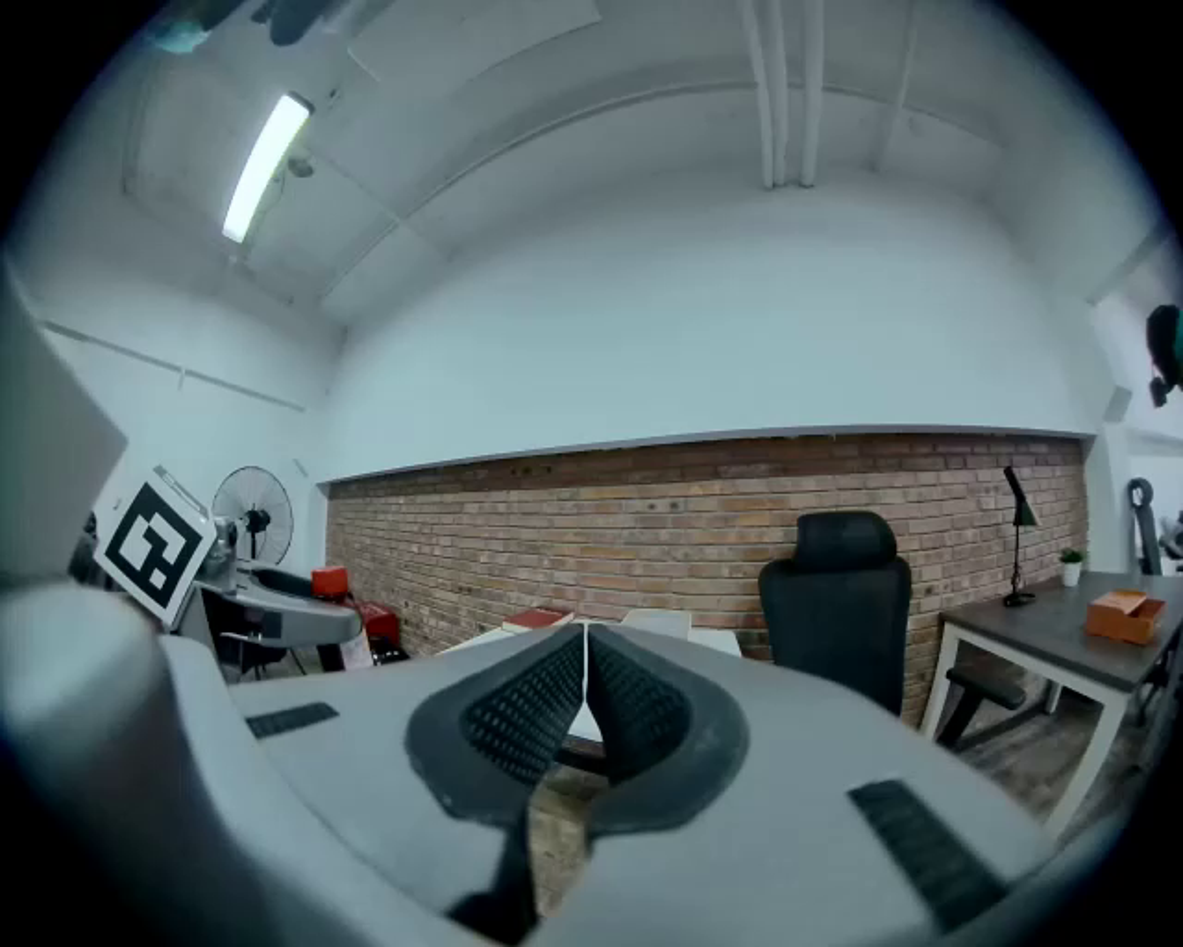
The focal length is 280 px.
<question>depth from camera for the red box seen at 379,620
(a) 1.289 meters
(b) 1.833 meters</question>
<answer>a</answer>
